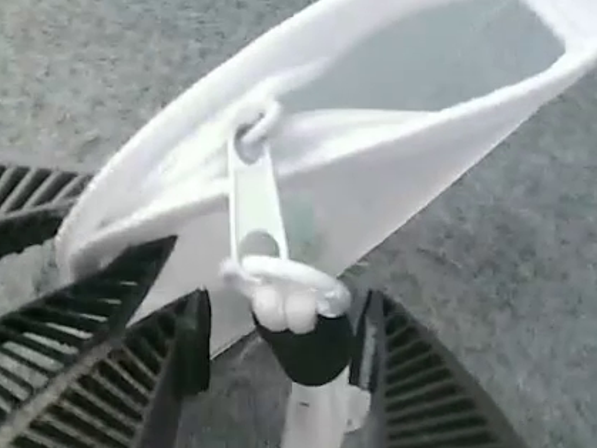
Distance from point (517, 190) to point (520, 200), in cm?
0.6 centimeters

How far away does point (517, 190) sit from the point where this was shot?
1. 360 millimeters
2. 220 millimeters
1

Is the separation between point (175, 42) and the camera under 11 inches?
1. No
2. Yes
1

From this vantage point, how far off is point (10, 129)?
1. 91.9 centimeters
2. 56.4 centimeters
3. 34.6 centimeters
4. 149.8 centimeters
3

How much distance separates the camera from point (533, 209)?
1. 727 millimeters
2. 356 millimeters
2

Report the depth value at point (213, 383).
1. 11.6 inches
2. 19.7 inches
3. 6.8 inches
1

